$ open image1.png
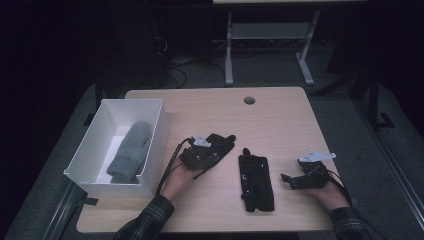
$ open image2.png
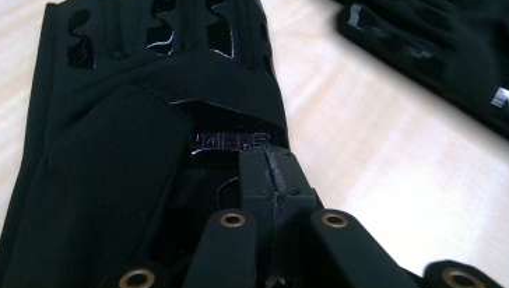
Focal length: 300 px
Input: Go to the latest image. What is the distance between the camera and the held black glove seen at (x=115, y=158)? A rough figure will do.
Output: 0.09 m
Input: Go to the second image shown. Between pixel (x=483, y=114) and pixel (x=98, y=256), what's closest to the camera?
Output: pixel (x=98, y=256)
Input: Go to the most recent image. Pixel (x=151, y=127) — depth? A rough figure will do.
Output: 0.10 m
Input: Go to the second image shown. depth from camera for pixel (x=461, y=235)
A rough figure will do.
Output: 0.12 m
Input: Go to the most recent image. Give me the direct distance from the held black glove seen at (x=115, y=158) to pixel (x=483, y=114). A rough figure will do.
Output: 0.16 m
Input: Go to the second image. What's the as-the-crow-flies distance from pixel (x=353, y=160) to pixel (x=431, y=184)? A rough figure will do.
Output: 0.03 m
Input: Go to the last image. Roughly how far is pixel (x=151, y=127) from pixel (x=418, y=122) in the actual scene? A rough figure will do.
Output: 0.12 m
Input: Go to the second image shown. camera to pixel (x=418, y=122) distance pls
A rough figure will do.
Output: 0.14 m
